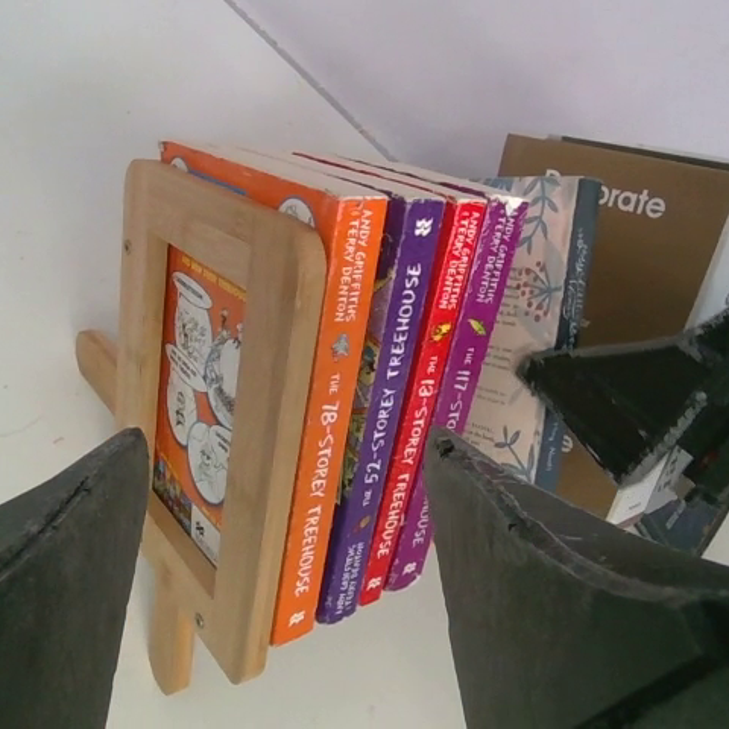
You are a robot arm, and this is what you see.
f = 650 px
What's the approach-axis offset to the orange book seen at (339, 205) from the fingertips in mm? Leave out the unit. 92
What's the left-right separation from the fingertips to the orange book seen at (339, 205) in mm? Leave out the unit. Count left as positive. -17
